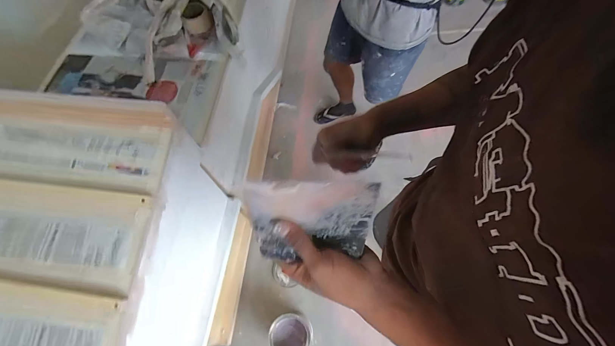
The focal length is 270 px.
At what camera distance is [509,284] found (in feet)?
0.803

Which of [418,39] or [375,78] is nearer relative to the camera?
[418,39]

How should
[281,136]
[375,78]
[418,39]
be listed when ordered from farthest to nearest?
[281,136]
[375,78]
[418,39]

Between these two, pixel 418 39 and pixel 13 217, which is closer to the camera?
pixel 13 217

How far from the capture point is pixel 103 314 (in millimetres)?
522

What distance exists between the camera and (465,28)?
2.007 meters

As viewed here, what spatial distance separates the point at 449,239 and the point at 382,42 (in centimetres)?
75.0

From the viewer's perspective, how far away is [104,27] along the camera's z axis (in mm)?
881

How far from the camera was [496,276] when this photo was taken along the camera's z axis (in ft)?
0.857

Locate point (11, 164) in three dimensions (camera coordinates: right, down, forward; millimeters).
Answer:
(-664, -19, 613)

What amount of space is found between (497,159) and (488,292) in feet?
0.427

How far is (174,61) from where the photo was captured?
2.948 ft

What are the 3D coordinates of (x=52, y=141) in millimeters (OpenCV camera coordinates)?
(-577, -71, 618)

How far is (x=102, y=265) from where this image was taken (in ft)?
1.803

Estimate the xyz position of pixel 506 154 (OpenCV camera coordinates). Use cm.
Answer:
(18.6, -1.7, 25.5)

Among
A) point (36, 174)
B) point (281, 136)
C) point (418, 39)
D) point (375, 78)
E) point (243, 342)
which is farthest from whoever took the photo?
point (281, 136)

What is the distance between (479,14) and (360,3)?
5.950ft

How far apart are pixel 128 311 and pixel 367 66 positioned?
94.6cm

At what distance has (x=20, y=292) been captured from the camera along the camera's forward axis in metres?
0.543

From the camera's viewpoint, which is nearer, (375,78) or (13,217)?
(13,217)

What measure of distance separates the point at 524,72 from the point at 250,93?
1.538 meters

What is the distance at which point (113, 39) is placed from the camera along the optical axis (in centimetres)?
91.3

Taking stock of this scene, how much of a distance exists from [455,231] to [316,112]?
1.501 meters
